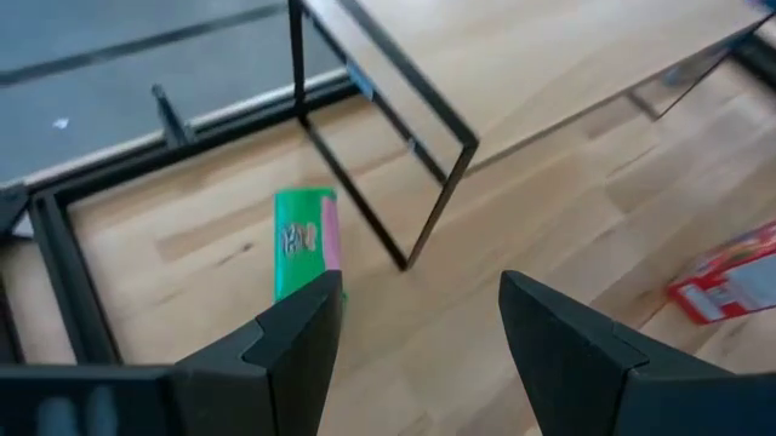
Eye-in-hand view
fingertip-to-green box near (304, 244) distance: 12.3 cm
